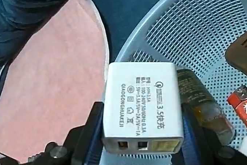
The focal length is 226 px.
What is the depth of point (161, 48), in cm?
23.8
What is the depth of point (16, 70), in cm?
61.4
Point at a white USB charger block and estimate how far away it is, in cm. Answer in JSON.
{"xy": [142, 109], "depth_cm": 10.8}
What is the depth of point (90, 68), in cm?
37.7
